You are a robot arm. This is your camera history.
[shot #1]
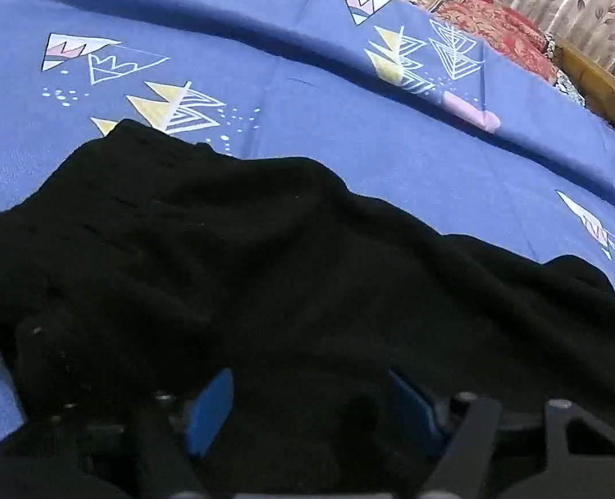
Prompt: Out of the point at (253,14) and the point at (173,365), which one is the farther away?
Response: the point at (253,14)

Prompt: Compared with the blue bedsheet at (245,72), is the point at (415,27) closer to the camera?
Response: no

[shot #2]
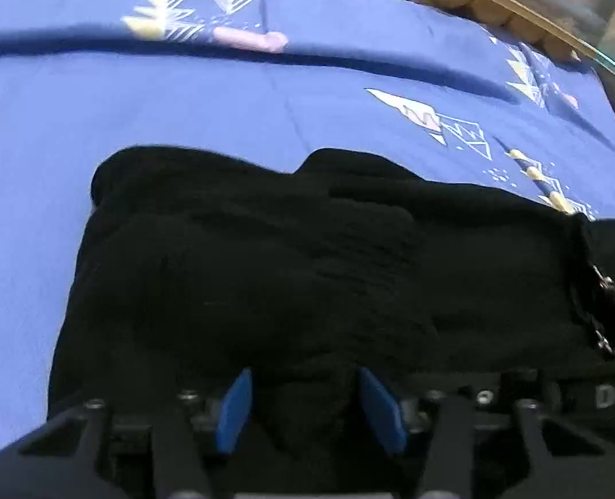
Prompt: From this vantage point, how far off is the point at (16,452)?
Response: 6.6 centimeters

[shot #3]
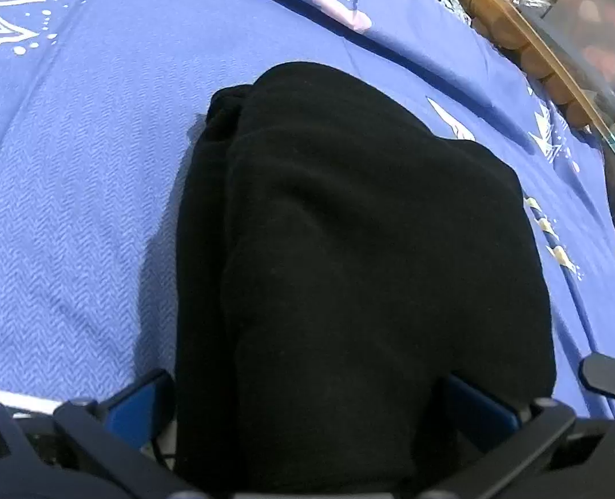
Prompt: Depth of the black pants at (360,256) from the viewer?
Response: 13.7 centimeters

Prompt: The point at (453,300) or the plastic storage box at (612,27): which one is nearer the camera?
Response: the point at (453,300)

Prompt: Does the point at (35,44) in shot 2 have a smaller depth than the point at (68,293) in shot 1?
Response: no

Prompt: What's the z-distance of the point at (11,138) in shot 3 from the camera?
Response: 14.8 centimeters

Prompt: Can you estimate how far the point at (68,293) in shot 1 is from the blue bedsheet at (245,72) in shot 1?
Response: 34.9 centimeters

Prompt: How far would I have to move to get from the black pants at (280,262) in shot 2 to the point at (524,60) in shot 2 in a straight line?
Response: 74.4 centimeters

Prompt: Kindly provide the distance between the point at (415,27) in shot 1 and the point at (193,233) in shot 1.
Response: 51.0 centimeters

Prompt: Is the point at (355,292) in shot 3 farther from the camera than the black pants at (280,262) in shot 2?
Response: no

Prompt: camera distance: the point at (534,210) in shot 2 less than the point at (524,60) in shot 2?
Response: yes

